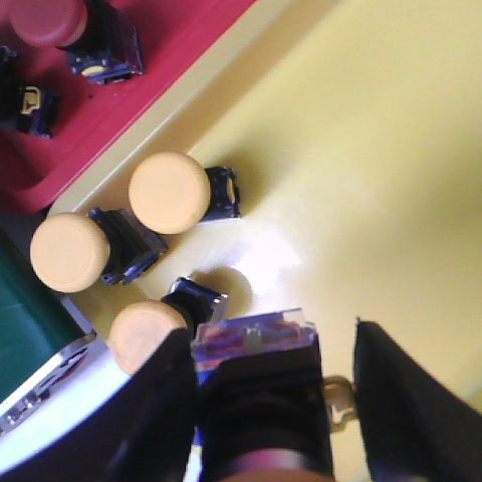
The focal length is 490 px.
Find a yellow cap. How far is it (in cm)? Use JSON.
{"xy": [169, 188], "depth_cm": 22.7}
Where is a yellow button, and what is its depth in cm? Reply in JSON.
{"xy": [143, 325], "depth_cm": 23.0}
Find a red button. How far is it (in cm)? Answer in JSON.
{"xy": [44, 22], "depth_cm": 23.9}
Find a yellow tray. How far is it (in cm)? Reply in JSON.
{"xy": [408, 140], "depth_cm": 28.3}
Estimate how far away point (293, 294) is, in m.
0.29
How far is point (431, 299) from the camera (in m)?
0.28
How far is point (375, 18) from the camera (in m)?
0.29
